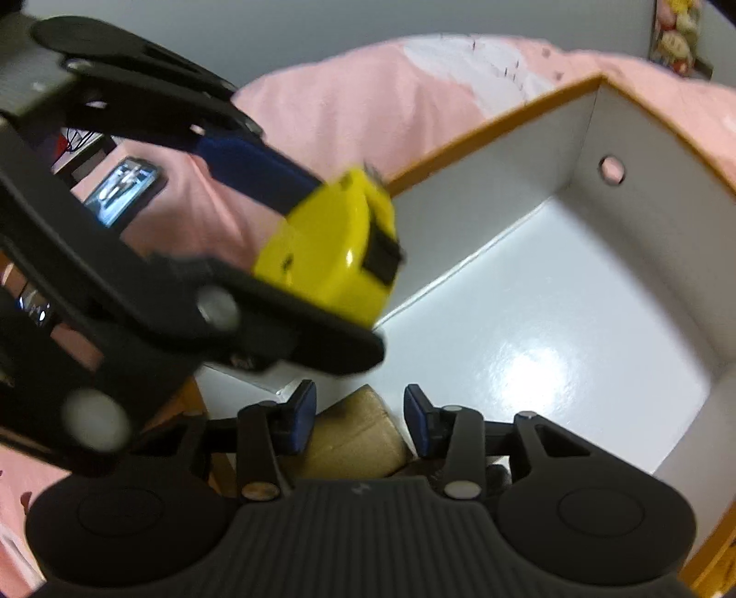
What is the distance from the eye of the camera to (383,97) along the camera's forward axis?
23.0 centimetres

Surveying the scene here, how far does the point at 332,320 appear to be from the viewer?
7.7 centimetres

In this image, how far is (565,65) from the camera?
0.33 metres

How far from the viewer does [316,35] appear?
2.707 ft

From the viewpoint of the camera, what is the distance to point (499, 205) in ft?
0.77

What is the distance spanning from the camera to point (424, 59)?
0.27m

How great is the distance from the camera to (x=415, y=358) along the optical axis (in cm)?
24.8

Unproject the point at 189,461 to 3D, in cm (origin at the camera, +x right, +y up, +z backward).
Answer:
(-3.6, -3.2, -6.0)

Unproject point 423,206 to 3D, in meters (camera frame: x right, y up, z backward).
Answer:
(0.035, 0.059, -0.189)

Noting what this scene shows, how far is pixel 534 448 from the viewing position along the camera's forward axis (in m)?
0.07

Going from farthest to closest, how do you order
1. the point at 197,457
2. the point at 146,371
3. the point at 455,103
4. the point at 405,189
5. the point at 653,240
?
the point at 455,103, the point at 653,240, the point at 405,189, the point at 197,457, the point at 146,371

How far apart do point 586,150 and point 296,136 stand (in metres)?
0.23

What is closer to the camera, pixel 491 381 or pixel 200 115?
pixel 200 115

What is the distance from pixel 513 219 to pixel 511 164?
0.243ft

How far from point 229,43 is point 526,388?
113.1 centimetres

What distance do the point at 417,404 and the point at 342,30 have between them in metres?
1.19

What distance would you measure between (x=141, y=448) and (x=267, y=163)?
9.6 cm

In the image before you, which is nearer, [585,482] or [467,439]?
[585,482]

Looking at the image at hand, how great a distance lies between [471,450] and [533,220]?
26.2 cm

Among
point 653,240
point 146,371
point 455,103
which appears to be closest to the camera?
point 146,371

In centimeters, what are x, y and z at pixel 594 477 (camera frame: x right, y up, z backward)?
(4.6, -3.4, -5.1)

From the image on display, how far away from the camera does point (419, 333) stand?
0.26 m

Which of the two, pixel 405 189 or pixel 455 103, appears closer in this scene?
pixel 405 189
